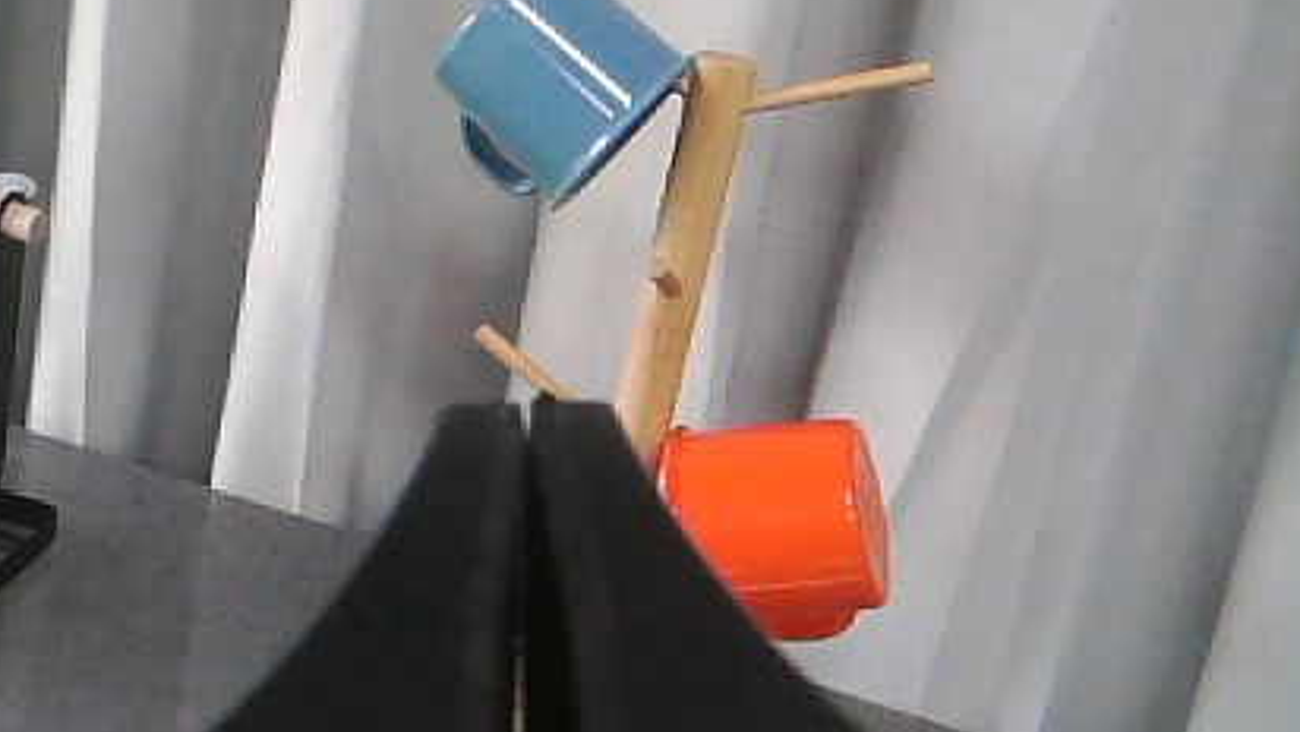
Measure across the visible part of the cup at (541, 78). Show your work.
Real size ~ 7.1 cm
Endpoints: (469, 20), (624, 144)
Size in the image = sqrt((624 - 469)**2 + (144 - 20)**2) = 198 px
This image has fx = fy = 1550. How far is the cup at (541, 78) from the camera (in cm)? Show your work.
Depth = focal length * real size / size in the image = 1550 * 7.1 / 198 = 55.6 cm
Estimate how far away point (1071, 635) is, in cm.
66.5
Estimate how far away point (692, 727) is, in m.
0.07
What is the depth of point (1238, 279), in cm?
63.1
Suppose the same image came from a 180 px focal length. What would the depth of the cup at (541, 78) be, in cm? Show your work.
Depth = focal length * real size / size in the image = 180 * 7.1 / 198 = 6.5 cm
